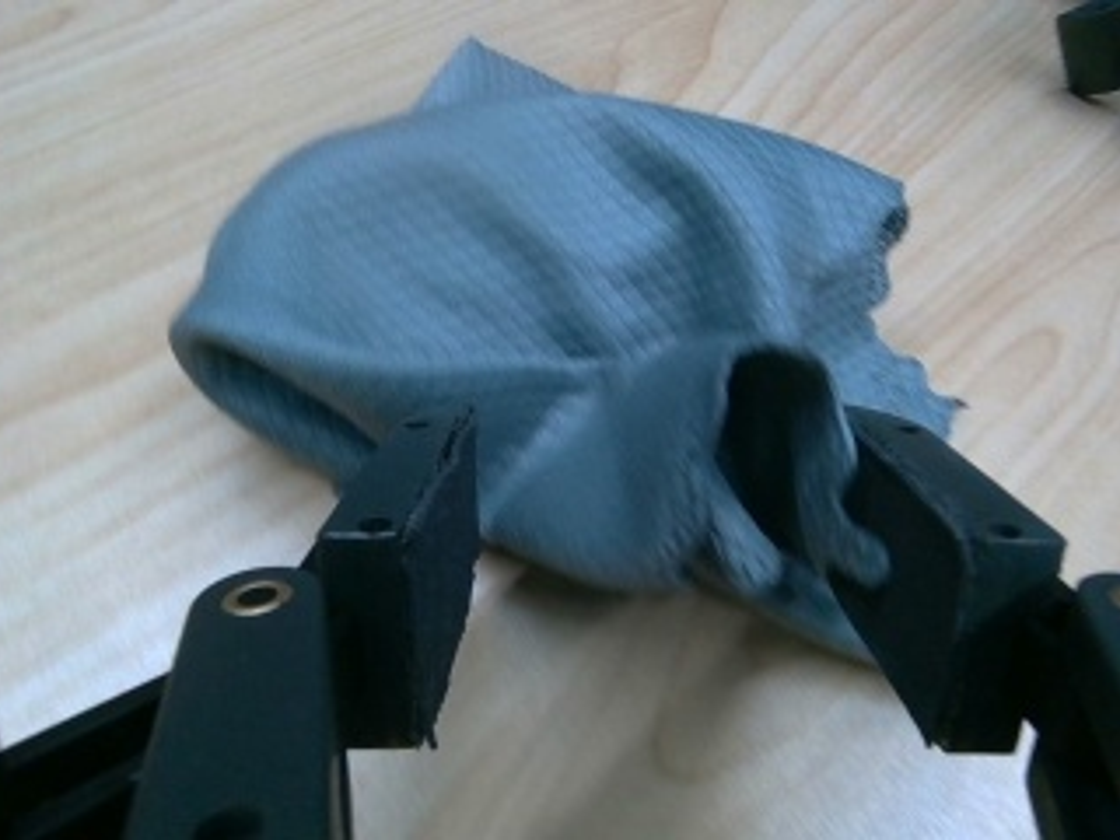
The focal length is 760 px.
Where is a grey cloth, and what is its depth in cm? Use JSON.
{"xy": [565, 257], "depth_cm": 10.2}
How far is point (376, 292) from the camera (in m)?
0.102
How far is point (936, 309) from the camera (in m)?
0.162
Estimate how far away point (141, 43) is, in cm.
18.8
